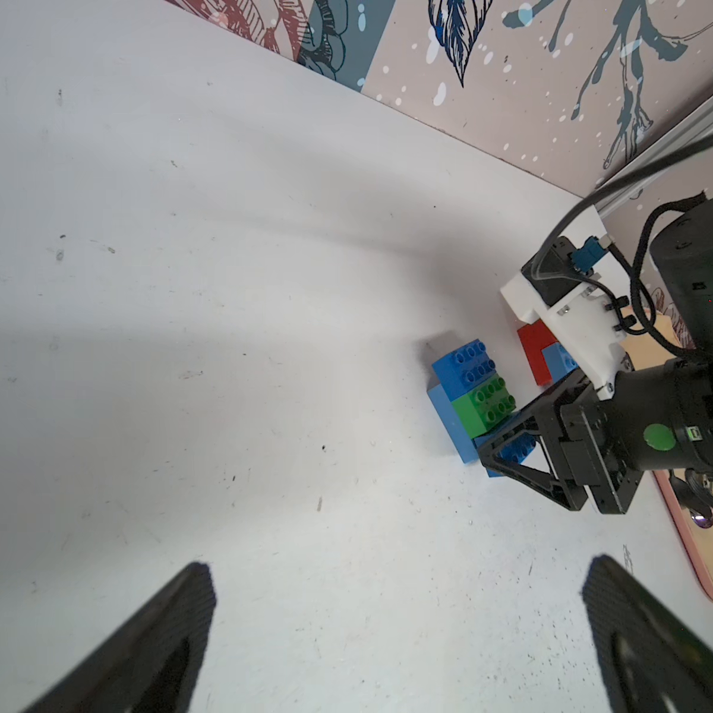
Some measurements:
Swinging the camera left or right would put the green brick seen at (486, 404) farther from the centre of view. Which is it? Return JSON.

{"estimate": "left"}

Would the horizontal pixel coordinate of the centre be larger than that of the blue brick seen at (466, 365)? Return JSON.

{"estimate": "no"}

